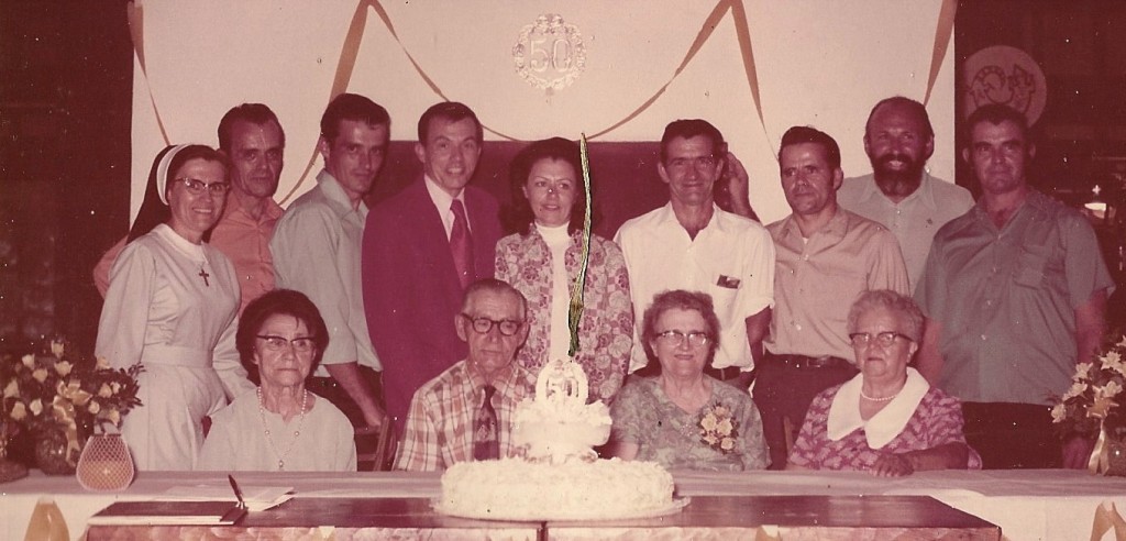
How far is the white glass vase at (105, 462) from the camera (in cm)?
413.7
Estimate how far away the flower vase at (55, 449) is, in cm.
444.5
